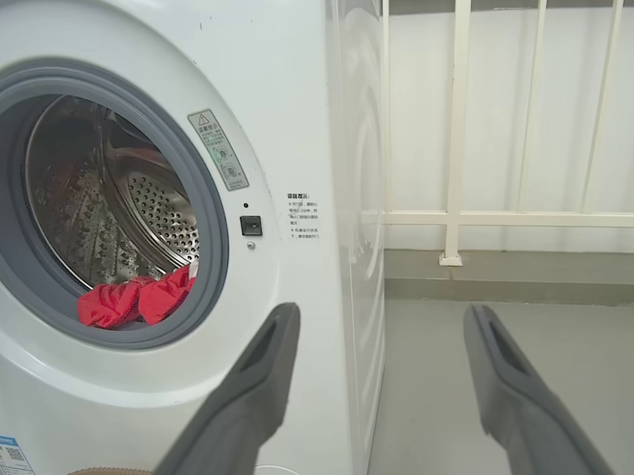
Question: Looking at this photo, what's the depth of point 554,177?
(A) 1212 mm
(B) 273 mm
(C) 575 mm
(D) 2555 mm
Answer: (A)

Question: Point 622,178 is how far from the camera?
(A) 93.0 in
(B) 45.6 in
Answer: (B)

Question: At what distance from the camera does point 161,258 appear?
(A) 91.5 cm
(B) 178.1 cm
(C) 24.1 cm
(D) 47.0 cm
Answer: (A)

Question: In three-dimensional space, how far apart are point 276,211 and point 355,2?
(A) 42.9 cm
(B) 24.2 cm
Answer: (B)

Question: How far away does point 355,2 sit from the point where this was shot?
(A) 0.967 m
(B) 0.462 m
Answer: (B)

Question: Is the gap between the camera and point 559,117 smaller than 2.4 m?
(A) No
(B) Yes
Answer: (B)

